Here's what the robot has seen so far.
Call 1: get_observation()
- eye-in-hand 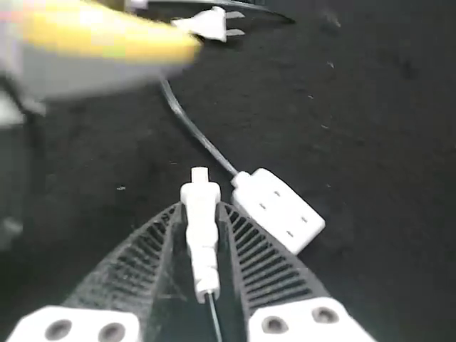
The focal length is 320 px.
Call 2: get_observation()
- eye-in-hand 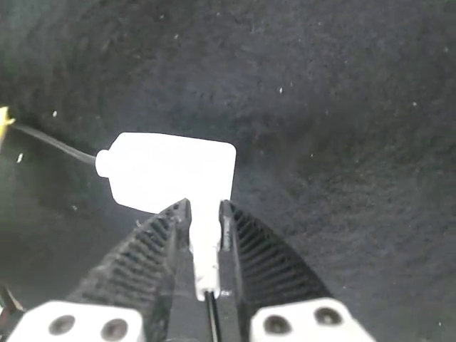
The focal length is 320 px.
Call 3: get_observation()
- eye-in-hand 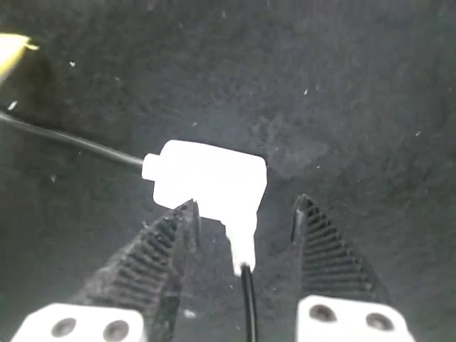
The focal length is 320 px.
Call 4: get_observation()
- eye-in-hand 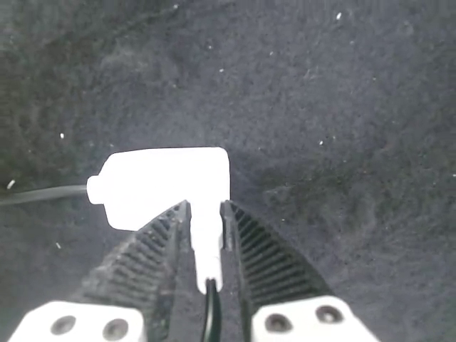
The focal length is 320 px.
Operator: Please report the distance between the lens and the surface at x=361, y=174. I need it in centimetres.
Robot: 13.3 centimetres from the camera.
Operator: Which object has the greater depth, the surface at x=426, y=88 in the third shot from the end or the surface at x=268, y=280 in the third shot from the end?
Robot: The more distant is the surface at x=426, y=88 in the third shot from the end.
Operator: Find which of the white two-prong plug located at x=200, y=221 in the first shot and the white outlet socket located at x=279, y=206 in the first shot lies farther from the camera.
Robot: The white outlet socket, I'd say.
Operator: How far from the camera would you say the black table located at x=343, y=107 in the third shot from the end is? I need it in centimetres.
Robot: About 14.2 centimetres from the camera.
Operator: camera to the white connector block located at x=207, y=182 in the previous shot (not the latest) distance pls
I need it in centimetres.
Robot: Close to 14.0 centimetres.
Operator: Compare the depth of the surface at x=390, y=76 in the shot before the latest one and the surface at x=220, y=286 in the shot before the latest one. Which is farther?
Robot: Probably the surface at x=220, y=286 in the shot before the latest one.
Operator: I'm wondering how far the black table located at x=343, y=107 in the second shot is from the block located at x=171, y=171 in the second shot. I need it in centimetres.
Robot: Around 8.0 centimetres, point to point.
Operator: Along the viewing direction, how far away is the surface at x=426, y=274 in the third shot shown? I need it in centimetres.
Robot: It's 18.8 centimetres away.
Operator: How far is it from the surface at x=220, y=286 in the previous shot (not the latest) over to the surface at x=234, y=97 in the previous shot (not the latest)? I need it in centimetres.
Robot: My estimate is 11.1 centimetres.
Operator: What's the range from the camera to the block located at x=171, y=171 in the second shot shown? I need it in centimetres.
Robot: About 14.2 centimetres.
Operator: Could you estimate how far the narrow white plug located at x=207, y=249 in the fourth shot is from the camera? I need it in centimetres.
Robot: About 12.0 centimetres from the camera.
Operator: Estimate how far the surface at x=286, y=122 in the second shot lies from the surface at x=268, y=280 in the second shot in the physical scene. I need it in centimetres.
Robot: It's about 8.0 centimetres.
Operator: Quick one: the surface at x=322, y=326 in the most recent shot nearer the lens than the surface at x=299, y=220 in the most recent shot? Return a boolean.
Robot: True
